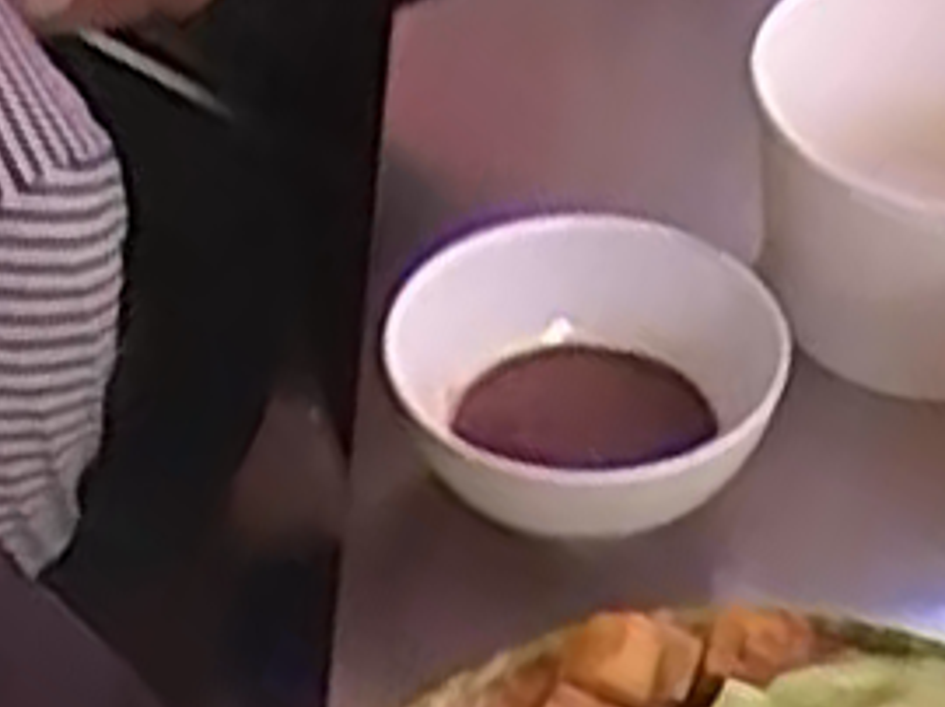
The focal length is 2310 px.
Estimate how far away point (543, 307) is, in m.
0.644
